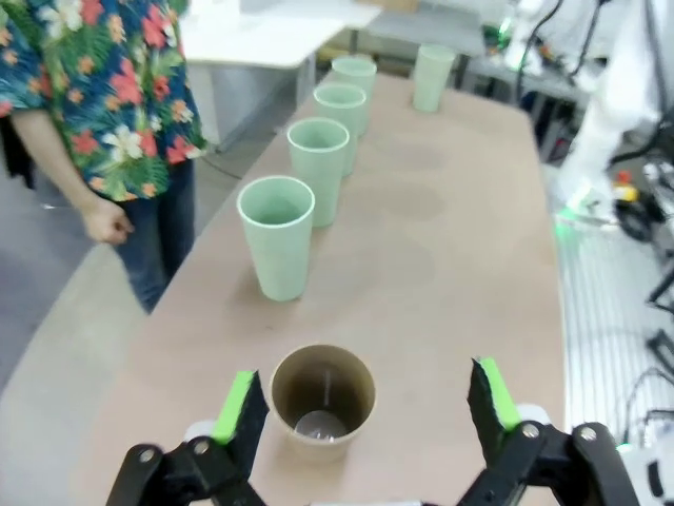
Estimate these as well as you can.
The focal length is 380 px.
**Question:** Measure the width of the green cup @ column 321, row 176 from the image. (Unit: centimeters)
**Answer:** about 7.0 centimeters

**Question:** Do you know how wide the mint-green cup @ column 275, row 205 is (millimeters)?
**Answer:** about 76 millimeters

